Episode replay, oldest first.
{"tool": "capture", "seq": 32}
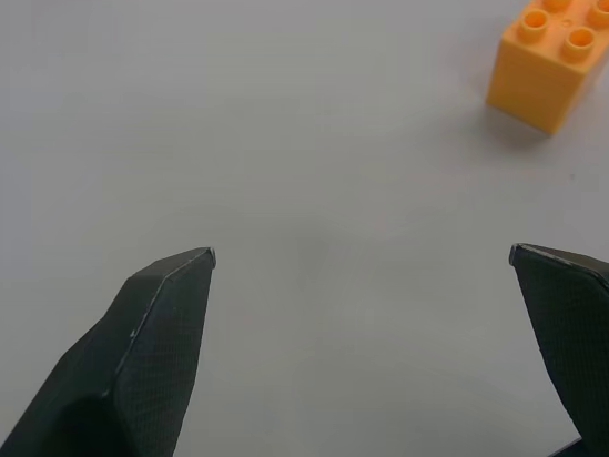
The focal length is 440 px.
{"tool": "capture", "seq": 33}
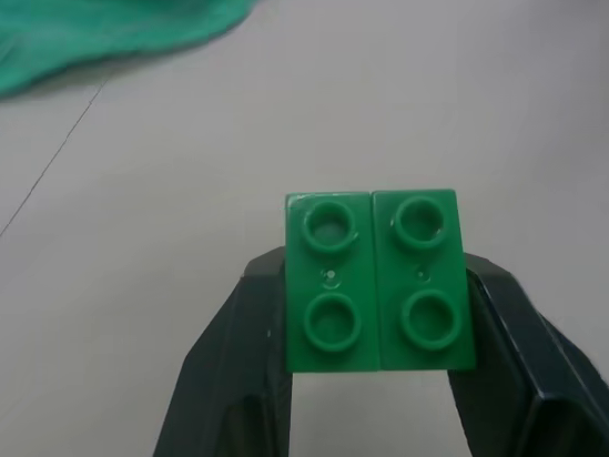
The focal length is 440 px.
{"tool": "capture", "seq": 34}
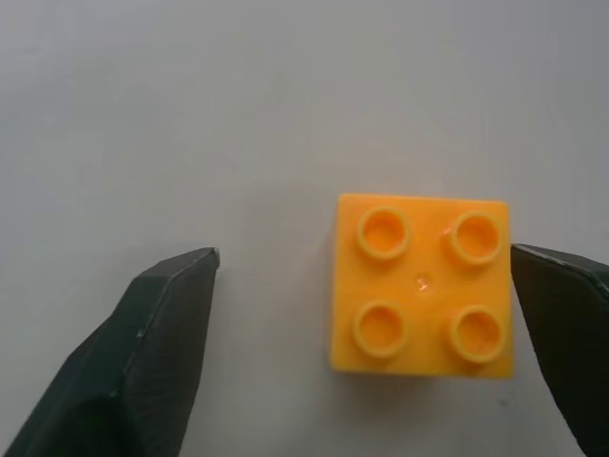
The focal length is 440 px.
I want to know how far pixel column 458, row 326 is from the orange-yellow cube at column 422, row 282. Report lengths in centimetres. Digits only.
1.0

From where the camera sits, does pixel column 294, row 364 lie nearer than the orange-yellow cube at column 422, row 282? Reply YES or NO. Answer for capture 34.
NO

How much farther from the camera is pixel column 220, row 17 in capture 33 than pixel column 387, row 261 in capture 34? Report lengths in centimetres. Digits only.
15.4

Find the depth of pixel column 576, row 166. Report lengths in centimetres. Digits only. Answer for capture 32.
15.7

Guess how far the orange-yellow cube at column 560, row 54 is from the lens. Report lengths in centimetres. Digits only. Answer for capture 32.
14.8

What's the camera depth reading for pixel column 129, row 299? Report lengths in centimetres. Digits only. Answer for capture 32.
6.9

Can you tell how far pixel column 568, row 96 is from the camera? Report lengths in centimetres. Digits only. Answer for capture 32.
15.2

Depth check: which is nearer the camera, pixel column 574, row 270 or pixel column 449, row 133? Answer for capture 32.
pixel column 574, row 270

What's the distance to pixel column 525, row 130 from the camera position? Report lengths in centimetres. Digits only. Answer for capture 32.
16.8

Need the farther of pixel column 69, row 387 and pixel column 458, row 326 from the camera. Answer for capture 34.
pixel column 458, row 326

